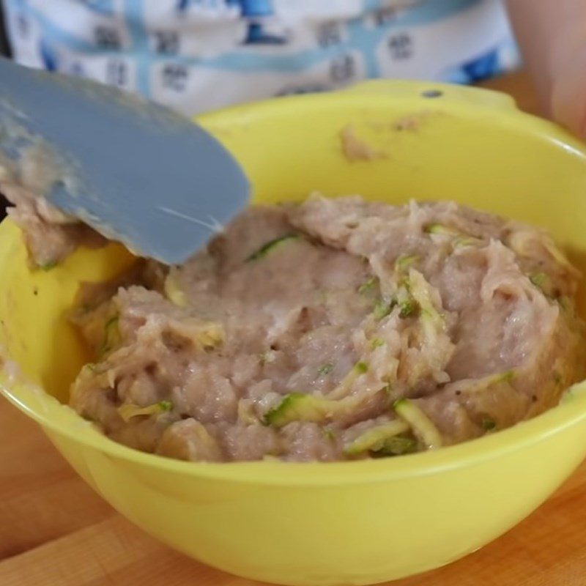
[request] The surface at (410, 186) and the surface at (109, 129): which of them is farther from the lens?
[reply] surface at (410, 186)
[request] Which lies at a shorter distance from the camera: the surface at (522, 217) or the shredded zucchini at pixel (309, 409)?
[reply] shredded zucchini at pixel (309, 409)
[request] Say the depth of the surface at (379, 178). Measure in cm. Digits only.
[reply] 56.7
